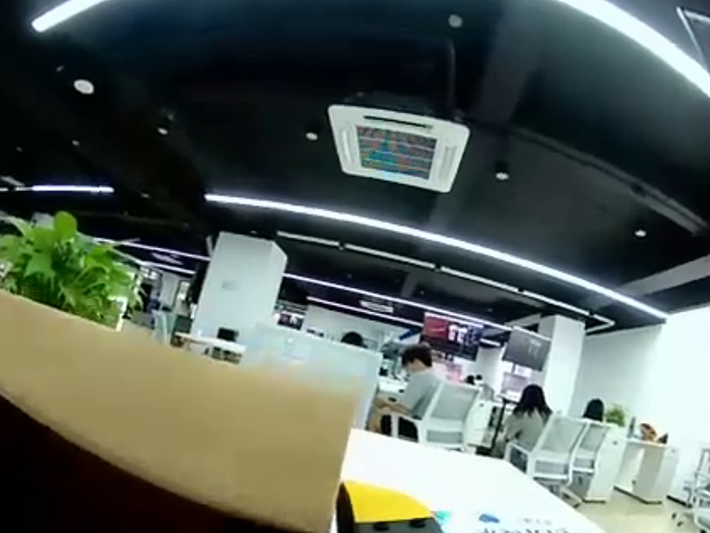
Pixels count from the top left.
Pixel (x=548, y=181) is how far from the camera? 2.70 meters
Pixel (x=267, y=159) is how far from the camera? 3.35 meters
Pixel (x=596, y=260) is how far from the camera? 3.59 meters
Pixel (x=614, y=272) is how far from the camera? 3.69 meters
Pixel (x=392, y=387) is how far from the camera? 3.05 meters
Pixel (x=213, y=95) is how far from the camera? 2.49 meters
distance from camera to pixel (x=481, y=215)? 3.51 meters
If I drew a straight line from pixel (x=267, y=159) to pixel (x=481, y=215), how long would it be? 2.22 meters
